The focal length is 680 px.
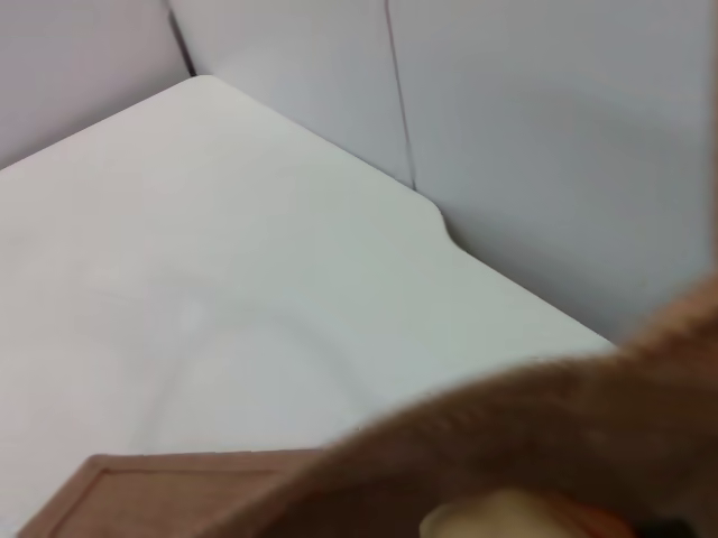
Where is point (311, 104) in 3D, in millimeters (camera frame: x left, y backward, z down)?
(51, -623, -152)

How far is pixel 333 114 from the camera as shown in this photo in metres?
0.598

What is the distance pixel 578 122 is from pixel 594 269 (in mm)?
98

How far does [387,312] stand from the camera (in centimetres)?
45.6

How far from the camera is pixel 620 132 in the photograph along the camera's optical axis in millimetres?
346

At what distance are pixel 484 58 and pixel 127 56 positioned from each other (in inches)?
20.45

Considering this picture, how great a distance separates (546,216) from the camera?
1.420 ft

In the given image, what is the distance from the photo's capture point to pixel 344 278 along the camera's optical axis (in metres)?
0.490

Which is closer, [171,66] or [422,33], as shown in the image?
[422,33]

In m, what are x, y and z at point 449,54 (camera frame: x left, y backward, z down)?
(-0.051, -0.424, -0.134)

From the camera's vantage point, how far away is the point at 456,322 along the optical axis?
1.438 ft

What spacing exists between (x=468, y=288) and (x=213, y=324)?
179 mm

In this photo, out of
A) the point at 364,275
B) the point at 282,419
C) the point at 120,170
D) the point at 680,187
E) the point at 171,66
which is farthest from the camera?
the point at 171,66

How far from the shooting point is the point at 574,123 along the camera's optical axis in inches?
14.55

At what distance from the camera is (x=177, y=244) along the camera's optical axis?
557 millimetres

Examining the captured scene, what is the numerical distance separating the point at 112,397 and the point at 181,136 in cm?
33.8
